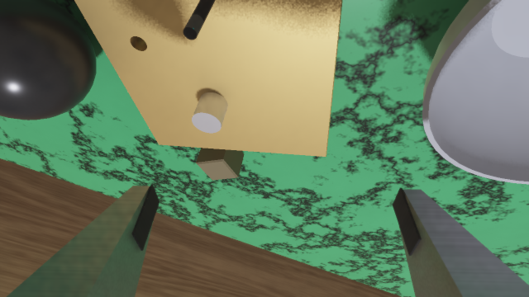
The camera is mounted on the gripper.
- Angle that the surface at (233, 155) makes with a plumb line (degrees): 0
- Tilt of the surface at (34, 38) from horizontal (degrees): 76
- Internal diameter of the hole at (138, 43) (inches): 0.3
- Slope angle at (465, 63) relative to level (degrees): 48
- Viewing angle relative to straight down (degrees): 54
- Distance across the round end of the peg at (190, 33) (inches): 0.2
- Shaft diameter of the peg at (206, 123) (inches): 0.7
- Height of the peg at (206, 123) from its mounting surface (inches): 0.7
